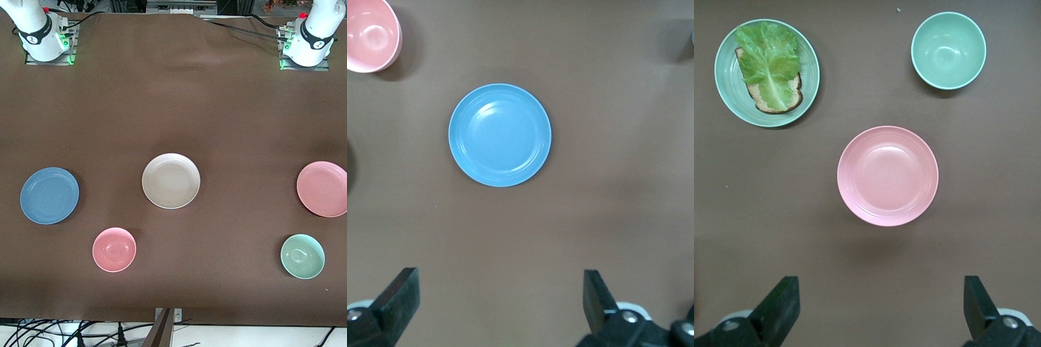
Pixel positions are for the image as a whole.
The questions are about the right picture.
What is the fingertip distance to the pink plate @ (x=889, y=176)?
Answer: About 41.4 centimeters.
